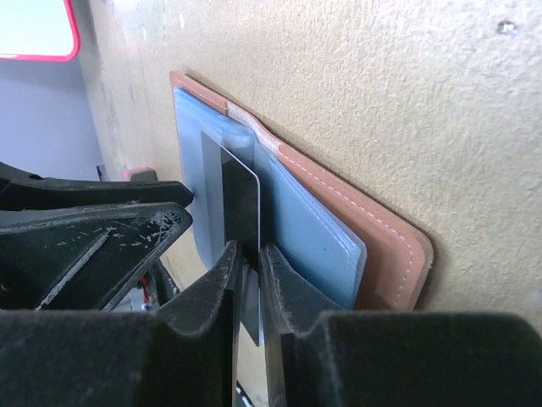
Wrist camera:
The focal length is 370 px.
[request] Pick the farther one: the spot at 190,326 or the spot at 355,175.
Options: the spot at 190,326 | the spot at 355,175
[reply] the spot at 355,175
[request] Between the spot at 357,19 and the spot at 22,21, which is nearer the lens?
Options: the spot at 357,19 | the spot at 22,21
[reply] the spot at 357,19
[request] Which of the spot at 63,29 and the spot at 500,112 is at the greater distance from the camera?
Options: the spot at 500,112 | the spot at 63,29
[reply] the spot at 63,29
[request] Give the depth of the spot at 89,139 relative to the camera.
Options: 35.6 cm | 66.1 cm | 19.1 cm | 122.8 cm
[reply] 66.1 cm
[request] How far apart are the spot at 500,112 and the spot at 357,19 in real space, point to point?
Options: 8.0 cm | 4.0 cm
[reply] 4.0 cm
